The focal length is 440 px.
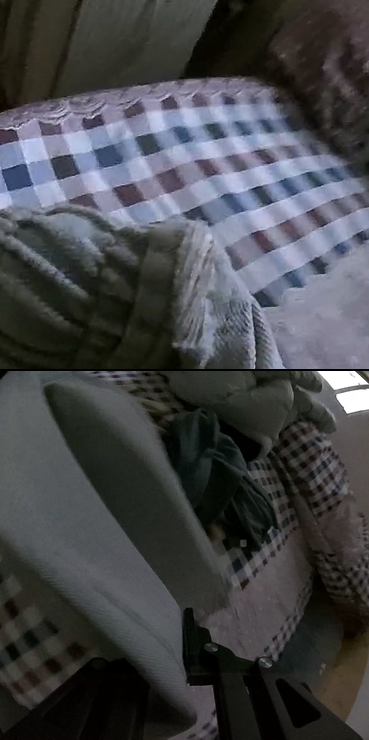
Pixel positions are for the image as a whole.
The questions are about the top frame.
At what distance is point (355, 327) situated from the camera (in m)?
0.371

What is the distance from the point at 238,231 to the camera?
0.406 m

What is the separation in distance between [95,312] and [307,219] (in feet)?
1.281

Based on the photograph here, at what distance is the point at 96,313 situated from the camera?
103 millimetres

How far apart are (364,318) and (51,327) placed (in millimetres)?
364

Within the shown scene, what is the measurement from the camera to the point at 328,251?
1.434ft

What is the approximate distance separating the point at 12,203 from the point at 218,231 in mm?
185

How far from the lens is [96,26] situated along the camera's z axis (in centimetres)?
85.3

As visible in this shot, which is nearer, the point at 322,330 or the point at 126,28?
the point at 322,330

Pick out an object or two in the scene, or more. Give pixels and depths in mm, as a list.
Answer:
- pale grey-green garment (70,339): 103 mm

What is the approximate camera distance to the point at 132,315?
0.329 feet

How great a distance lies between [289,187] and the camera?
1.615ft

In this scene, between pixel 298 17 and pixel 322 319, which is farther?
pixel 298 17

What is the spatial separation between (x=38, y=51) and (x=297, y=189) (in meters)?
0.704

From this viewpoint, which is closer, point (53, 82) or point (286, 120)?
point (286, 120)

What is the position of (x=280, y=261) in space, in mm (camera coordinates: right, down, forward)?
(91, 72, 399)

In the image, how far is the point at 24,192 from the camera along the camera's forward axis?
13.89 inches

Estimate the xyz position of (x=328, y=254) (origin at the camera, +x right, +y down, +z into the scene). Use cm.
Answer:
(14.9, 7.1, 43.1)
